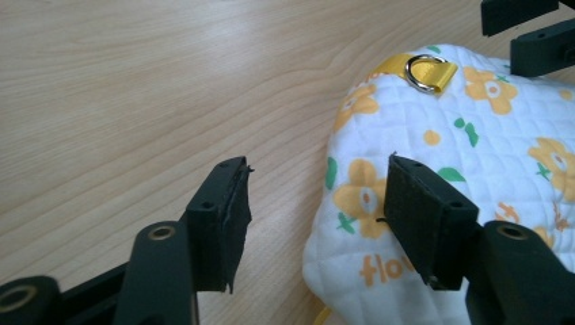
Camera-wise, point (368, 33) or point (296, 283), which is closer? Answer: Point (296, 283) is closer.
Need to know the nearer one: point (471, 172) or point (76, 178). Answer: Point (471, 172), I think.
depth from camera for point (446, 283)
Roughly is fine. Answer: Somewhere near 69 mm.
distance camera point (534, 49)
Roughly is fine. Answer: It's roughly 146 mm from the lens.
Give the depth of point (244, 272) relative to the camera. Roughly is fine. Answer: Maybe 141 mm.
